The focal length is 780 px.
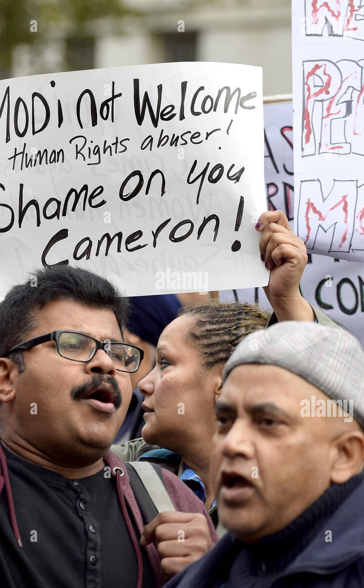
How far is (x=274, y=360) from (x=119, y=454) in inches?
46.1

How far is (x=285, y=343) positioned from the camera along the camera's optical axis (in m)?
1.50

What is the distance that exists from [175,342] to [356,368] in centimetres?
92

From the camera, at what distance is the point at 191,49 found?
18.7 feet

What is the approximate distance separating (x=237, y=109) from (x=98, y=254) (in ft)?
2.04

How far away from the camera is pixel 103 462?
79.2 inches

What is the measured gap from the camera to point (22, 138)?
2454 millimetres

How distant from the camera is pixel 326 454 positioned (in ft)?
4.83

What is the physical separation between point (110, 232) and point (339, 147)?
88cm

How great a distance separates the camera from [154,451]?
2435 mm

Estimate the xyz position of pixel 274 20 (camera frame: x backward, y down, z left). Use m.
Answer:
(-5.21, -1.82, -0.61)

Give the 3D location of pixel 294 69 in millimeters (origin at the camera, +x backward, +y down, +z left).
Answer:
(-2732, -783, -393)

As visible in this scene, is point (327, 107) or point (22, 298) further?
point (327, 107)

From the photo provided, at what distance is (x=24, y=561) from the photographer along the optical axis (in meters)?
1.70

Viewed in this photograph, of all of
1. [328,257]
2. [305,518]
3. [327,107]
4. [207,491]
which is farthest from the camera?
[328,257]

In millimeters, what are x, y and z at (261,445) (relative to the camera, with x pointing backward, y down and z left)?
(-1451, 282, -148)

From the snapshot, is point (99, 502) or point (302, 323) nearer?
point (302, 323)

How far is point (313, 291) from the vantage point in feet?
10.4

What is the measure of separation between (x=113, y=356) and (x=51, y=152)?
805 millimetres

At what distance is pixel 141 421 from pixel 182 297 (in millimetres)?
620

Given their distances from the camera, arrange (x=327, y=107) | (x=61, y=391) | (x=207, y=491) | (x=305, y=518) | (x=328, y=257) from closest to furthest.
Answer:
1. (x=305, y=518)
2. (x=61, y=391)
3. (x=207, y=491)
4. (x=327, y=107)
5. (x=328, y=257)

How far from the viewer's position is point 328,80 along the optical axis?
2710 millimetres

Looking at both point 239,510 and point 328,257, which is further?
point 328,257
